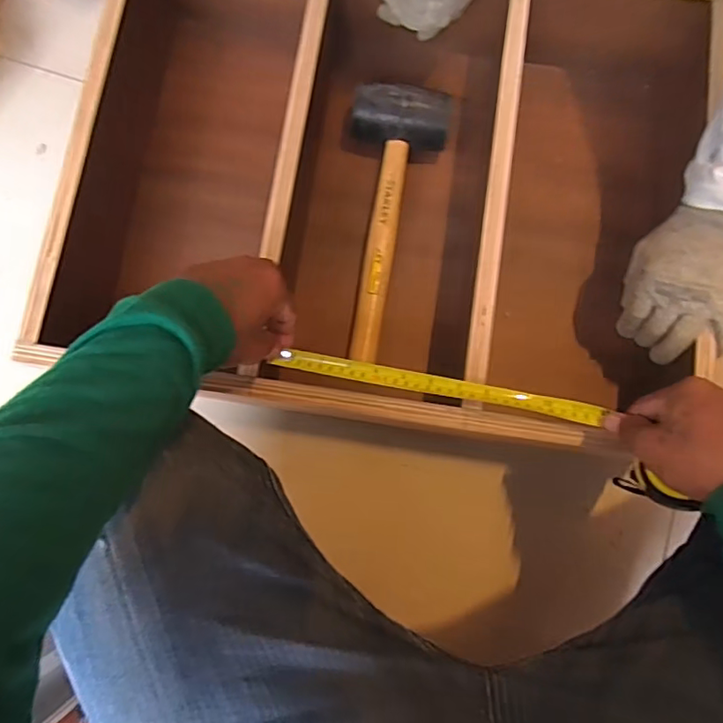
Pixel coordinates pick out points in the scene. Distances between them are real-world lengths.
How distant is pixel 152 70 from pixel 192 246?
0.204m

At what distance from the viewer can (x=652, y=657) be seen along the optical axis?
1.170ft

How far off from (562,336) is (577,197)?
0.562 feet

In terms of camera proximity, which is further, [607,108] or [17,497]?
[607,108]

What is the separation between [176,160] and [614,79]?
22.48 inches

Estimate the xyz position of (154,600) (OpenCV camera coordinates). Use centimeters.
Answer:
(-12.9, 14.9, 34.1)

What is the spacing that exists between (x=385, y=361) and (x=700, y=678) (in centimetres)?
40.5

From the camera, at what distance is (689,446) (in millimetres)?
369

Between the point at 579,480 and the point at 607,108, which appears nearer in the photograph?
the point at 579,480

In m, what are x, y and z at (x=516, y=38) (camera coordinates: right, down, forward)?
(0.157, -0.329, 0.557)

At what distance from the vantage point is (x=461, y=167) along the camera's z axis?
670mm

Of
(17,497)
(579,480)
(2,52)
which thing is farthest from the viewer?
(2,52)

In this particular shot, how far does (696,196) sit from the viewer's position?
49.3cm

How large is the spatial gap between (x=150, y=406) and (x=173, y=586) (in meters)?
0.120

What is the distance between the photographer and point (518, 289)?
641mm

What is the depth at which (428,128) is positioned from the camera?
61.0cm

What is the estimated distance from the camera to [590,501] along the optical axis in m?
0.618

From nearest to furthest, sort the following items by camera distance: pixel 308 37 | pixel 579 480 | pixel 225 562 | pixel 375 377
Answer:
pixel 225 562 < pixel 375 377 < pixel 308 37 < pixel 579 480

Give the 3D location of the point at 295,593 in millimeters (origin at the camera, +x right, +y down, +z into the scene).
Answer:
(-44, 156, 369)

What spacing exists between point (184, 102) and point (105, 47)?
126 mm

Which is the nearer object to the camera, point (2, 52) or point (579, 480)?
point (579, 480)

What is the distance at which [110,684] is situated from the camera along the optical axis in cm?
32.7

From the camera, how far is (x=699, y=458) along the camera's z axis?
362mm
